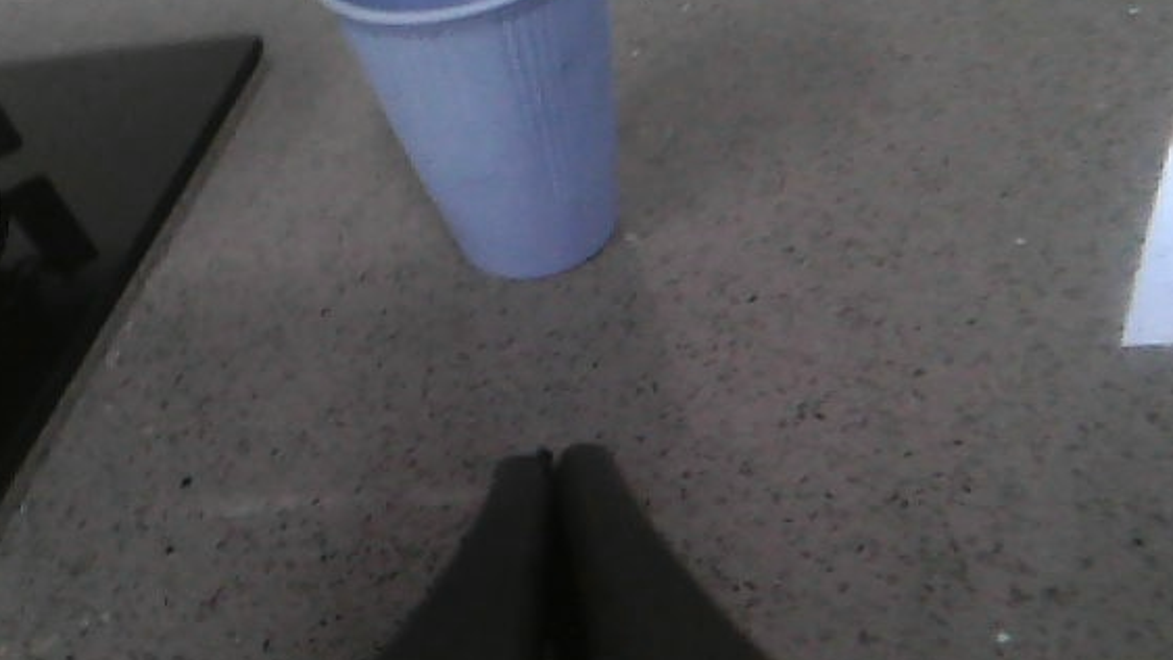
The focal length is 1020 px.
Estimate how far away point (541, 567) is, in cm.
8.5
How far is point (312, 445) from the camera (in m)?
0.30
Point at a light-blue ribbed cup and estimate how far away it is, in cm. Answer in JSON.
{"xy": [487, 74], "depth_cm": 27.3}
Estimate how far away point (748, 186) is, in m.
0.35
